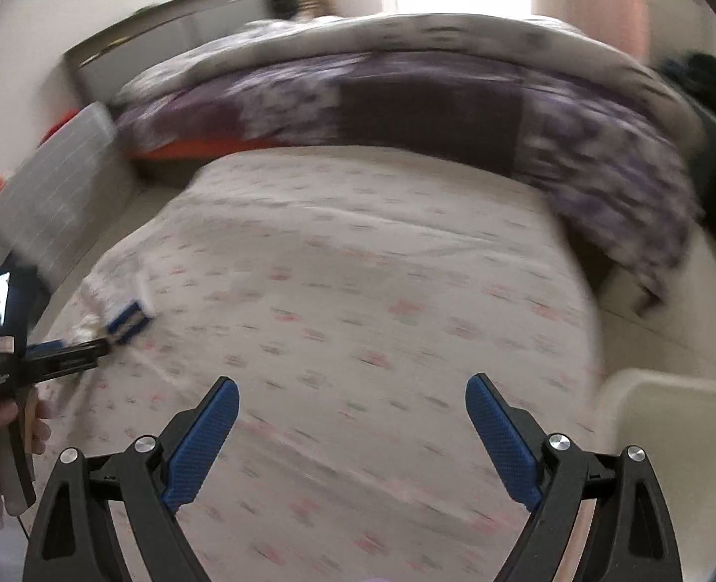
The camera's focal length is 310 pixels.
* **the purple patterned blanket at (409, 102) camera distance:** 13.3 inches
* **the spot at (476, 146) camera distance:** 13.0 inches
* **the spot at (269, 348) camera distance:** 8.7 inches
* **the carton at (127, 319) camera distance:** 9.6 inches
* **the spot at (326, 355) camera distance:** 8.3 inches
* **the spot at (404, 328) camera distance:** 8.4 inches
